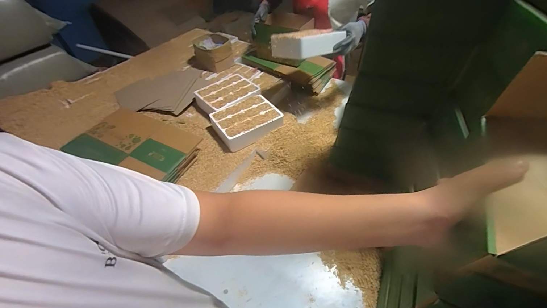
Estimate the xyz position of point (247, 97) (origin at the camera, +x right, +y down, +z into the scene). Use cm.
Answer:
(-11.3, -24.7, 108.0)

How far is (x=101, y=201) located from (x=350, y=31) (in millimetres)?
1025

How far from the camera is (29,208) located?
17.7 centimetres

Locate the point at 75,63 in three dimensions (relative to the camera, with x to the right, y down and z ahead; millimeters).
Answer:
(-1084, -495, 1358)

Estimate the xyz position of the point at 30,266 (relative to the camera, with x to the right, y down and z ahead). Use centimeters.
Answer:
(-15.9, 7.4, 16.2)

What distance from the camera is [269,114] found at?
0.98m

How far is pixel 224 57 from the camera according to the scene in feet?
4.50

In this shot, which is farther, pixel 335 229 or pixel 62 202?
pixel 335 229

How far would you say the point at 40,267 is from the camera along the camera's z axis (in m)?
0.17

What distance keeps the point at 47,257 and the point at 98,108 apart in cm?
124.7

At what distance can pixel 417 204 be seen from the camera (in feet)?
0.94

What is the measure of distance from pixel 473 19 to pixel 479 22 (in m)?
0.01

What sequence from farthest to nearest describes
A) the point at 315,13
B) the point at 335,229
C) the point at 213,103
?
the point at 315,13
the point at 213,103
the point at 335,229

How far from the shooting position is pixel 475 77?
1.573ft

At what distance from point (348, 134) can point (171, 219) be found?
0.61 metres

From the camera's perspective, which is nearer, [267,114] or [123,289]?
[123,289]

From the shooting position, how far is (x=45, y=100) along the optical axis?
1.23 m

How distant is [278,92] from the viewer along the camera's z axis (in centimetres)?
124.8

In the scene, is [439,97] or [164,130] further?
[164,130]

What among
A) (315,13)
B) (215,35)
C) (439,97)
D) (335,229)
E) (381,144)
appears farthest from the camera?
(215,35)

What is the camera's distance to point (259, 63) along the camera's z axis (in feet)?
4.52

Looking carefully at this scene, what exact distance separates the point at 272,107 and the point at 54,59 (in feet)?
3.95

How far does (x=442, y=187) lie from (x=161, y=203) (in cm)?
31.8
